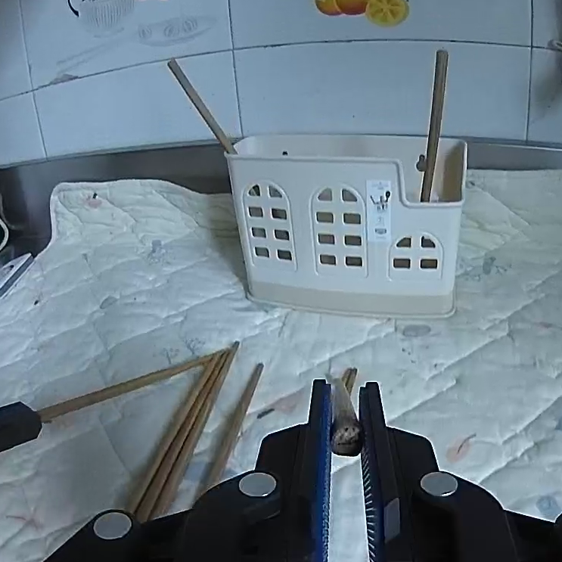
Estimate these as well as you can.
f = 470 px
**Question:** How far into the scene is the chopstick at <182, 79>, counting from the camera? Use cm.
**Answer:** 32.4 cm.

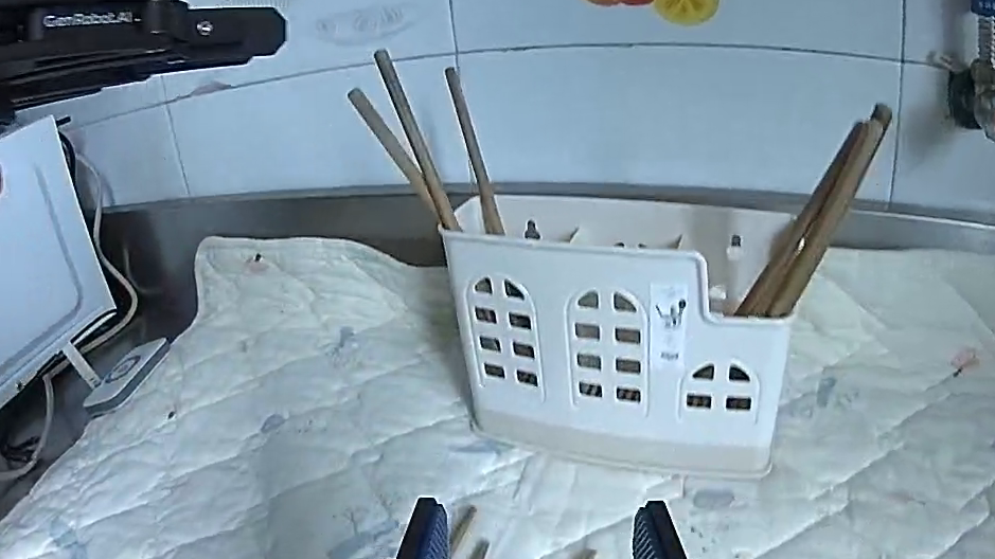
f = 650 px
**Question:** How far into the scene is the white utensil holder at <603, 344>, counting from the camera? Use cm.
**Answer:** 34.9 cm.

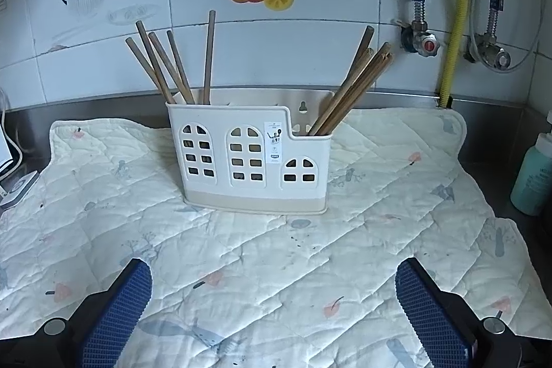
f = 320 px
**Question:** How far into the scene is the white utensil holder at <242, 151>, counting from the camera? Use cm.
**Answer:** 36.0 cm.

